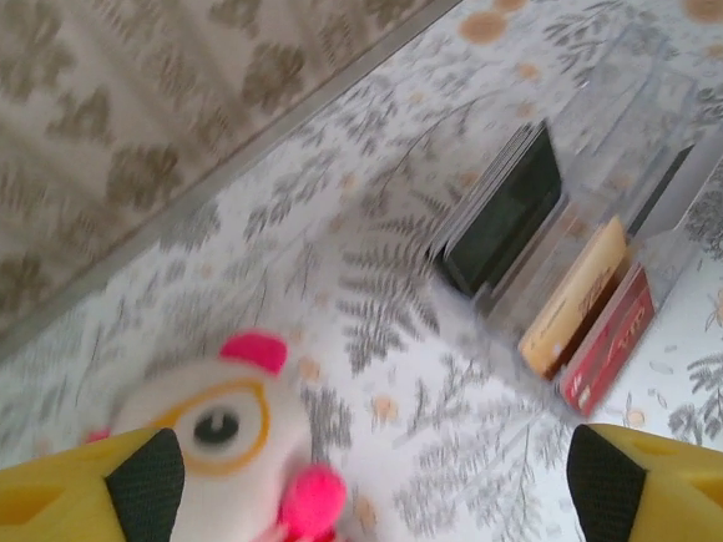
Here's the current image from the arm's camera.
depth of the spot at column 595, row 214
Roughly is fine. It's 26 centimetres away.
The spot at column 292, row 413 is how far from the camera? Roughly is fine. Estimated at 27 centimetres.
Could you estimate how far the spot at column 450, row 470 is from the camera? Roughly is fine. About 29 centimetres from the camera.
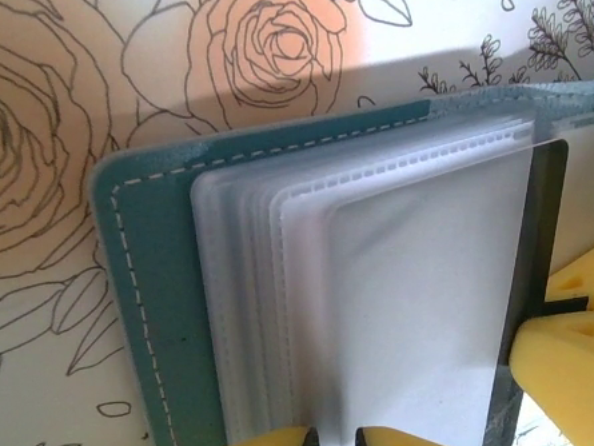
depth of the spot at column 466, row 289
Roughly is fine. It's 10 centimetres away.
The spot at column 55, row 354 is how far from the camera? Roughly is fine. Estimated at 8 centimetres.
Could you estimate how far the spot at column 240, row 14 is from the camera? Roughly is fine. About 8 centimetres from the camera.
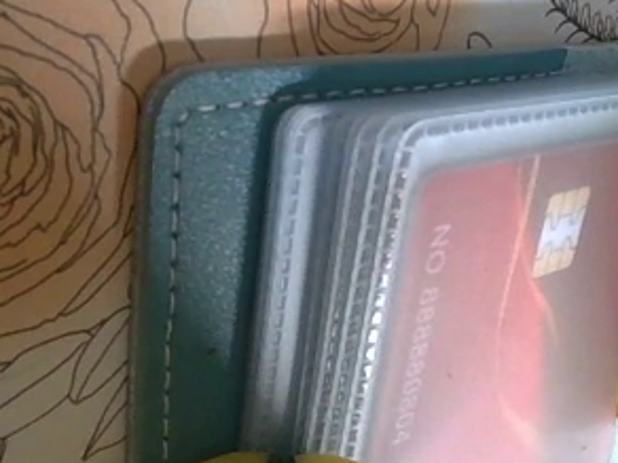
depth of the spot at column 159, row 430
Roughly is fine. It's 9 centimetres away.
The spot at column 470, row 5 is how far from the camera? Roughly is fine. Estimated at 10 centimetres.
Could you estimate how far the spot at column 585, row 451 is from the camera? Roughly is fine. About 13 centimetres from the camera.
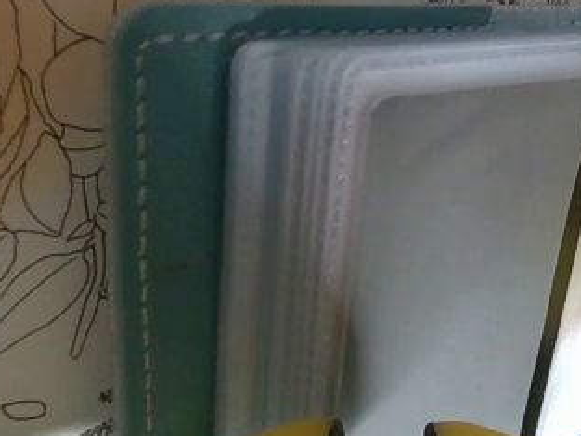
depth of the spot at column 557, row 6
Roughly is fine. It's 12 centimetres away.
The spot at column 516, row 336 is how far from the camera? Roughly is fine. Estimated at 12 centimetres.
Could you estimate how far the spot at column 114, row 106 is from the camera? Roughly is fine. About 8 centimetres from the camera.
